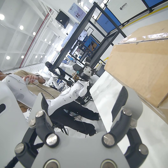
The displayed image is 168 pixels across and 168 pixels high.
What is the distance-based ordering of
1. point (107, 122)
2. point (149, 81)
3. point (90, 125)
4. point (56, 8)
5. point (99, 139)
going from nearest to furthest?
point (99, 139)
point (149, 81)
point (107, 122)
point (90, 125)
point (56, 8)

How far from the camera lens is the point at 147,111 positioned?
264 mm

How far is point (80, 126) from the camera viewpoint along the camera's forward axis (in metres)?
0.922

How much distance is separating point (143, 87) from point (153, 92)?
22 mm

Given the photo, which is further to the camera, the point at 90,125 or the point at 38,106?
the point at 90,125

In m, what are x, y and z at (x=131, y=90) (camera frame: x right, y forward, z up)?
(0.054, 0.088, -0.009)

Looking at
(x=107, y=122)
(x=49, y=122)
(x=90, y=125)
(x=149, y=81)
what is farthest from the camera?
(x=90, y=125)

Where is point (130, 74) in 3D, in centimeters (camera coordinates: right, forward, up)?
(12.1, 19.9, 2.3)

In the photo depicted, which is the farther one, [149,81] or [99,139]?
[149,81]

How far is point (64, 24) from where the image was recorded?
3241mm

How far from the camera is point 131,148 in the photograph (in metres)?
0.062

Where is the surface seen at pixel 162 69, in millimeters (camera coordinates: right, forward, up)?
(140, 128, 26)

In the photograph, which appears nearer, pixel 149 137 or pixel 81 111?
pixel 149 137

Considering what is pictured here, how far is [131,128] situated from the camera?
0.232 ft

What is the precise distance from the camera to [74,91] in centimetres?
56.3

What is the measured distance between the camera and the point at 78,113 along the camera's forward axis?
3.407 feet

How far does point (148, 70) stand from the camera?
6.18 inches

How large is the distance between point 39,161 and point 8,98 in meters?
0.356

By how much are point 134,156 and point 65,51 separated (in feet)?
2.949

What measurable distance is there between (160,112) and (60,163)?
173 mm

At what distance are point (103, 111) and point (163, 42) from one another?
0.399 metres

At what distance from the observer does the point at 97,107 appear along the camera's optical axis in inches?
20.38

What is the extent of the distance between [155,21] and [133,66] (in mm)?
2285
